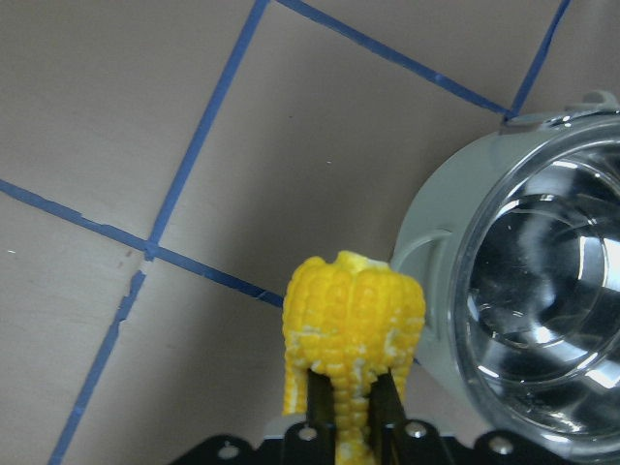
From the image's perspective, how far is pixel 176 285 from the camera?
0.389m

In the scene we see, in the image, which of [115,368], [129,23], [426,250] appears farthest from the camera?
[115,368]

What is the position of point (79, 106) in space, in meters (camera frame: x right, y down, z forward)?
(-0.189, -0.104, 0.364)

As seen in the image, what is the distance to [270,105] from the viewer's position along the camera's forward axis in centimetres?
38.2

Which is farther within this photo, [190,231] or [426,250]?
[190,231]

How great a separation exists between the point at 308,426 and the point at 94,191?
32.6 centimetres

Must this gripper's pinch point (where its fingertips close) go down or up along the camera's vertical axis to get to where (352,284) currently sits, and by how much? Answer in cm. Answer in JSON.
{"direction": "up", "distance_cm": 4.1}

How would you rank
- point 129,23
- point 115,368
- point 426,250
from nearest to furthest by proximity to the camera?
point 426,250 < point 129,23 < point 115,368

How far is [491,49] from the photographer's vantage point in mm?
399

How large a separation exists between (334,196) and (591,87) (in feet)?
0.852

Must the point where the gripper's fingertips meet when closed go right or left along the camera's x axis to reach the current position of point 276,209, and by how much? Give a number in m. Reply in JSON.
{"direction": "left", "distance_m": 0.044}

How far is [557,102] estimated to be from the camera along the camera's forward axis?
16.20 inches

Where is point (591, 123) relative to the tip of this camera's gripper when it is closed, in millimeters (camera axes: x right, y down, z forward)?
(159, -126, 116)

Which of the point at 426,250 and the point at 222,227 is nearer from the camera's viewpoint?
the point at 426,250

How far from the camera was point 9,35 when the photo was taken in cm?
35.3

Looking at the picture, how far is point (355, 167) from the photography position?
0.396 meters

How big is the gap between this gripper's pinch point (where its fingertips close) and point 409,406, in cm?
29.8

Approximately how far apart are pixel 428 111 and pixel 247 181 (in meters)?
0.171

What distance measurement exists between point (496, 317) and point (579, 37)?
266mm

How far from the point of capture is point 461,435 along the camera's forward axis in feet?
1.432

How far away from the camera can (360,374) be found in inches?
5.66

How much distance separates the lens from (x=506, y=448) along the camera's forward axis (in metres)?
0.103

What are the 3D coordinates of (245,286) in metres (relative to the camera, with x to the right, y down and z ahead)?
(-0.059, 0.046, 0.395)

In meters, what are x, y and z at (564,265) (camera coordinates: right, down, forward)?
(0.221, 0.028, 0.395)

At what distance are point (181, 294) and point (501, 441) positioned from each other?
1.070 ft
